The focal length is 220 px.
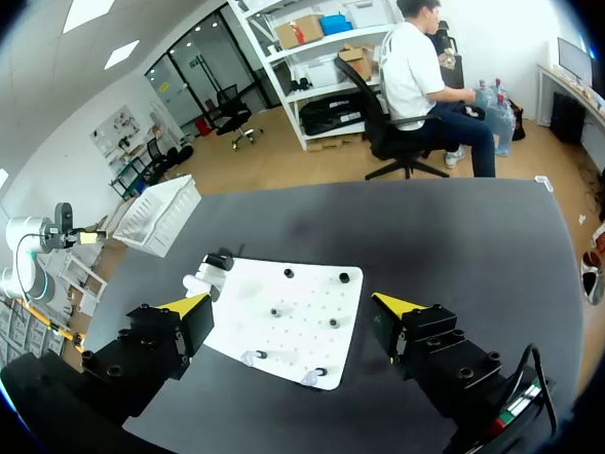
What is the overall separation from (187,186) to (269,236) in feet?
1.088

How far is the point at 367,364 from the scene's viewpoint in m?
0.198

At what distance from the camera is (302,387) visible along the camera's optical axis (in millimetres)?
203

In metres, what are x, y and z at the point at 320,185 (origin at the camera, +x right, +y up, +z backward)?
(0.036, 0.082, -0.422)

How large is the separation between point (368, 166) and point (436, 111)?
0.766 m

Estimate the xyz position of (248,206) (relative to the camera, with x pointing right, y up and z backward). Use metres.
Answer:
(-0.120, 0.044, -0.469)

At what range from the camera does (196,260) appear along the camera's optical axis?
0.418 m

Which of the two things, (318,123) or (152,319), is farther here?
(318,123)

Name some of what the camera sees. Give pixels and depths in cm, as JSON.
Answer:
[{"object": "basket", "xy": [161, 215], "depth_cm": 46.2}, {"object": "case", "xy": [203, 282], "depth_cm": 31.5}]

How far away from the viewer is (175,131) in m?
4.067

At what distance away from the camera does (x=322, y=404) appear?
0.183 metres

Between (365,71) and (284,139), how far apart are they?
1387 millimetres

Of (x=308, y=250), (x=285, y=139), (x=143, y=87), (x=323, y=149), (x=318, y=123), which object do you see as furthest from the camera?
(x=143, y=87)

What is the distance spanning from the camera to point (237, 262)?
0.359 m

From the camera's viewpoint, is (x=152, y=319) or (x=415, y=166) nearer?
(x=152, y=319)

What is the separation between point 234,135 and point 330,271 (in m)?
3.607

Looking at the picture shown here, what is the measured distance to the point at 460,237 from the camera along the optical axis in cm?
24.4

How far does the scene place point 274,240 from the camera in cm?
37.2
